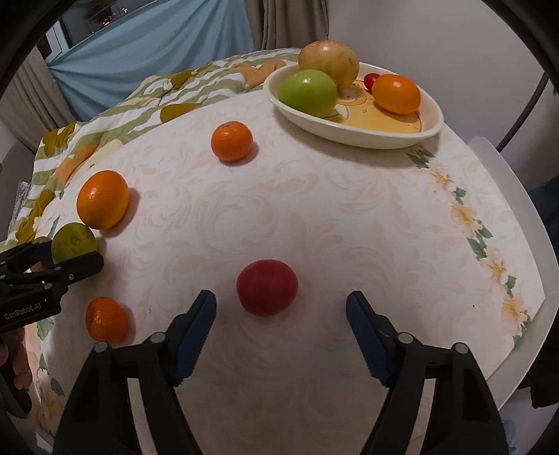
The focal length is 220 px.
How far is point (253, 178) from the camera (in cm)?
16.9
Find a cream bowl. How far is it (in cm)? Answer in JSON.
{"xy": [370, 135], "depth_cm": 13.7}
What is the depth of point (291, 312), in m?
0.121
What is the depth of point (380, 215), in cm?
14.4
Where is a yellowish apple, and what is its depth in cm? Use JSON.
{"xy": [329, 61], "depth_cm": 16.5}
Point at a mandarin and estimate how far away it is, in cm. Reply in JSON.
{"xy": [231, 141], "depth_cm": 15.9}
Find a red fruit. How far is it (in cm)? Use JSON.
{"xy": [267, 287], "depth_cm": 10.6}
